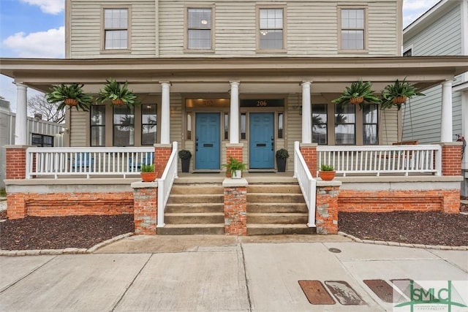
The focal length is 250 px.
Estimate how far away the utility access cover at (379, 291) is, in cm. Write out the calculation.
Opposite edges: (368, 279), (391, 302)
Real size ≈ 38.9 cm
Size in the image = sqrt((391 - 368)^2 + (302 - 279)^2) = 33 px
Depth = focal length * real size / size in the image = 250 * 38.9 / 33 = 294.7 cm
